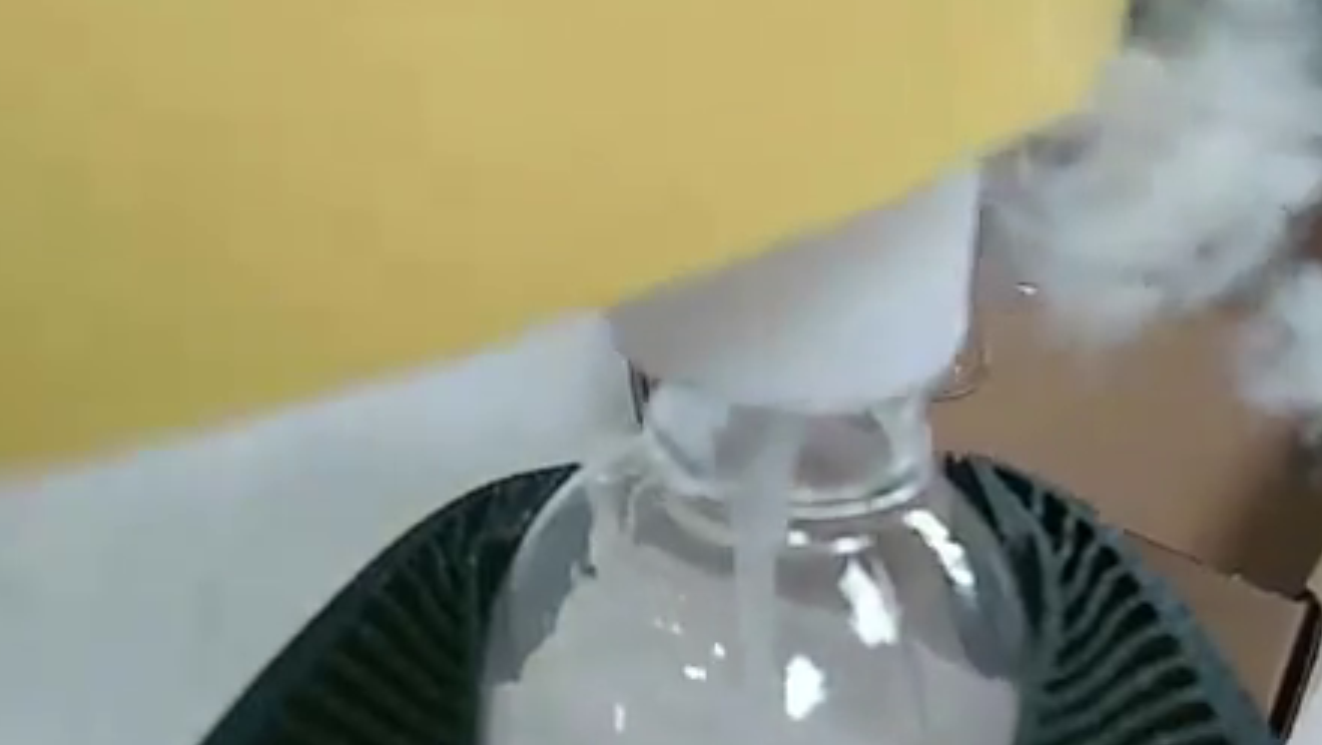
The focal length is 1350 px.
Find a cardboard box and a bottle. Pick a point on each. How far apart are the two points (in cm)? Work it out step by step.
Cardboard box: pixel (1266, 521), depth ~ 31.1 cm
Bottle: pixel (752, 656), depth ~ 10.9 cm
Offset across the image ~ 11.2 cm
Depth offset = 31.1 - 10.9 = 20.2 cm
Distance = sqrt(offset across the image**2 + depth offset**2) = sqrt(11.2**2 + 20.2**2) = 23.1 cm
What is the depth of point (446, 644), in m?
0.104
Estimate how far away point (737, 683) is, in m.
0.110
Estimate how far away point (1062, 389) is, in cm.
35.0
